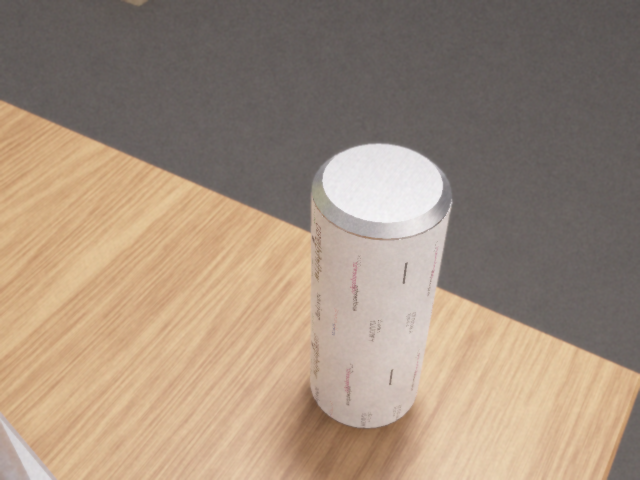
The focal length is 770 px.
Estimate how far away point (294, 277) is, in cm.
43.6
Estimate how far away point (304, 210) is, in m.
1.508
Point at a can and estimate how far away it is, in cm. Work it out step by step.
Position in the image: (373, 279)
Edges: (311, 275), (433, 297)
Size in the image = sqrt((433 - 311)^2 + (297 - 275)^2) = 124 px
Real size ≈ 5.0 cm
Distance = focal length * real size / size in the image = 770 * 5.0 / 124 = 31.0 cm
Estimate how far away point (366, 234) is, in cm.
27.5
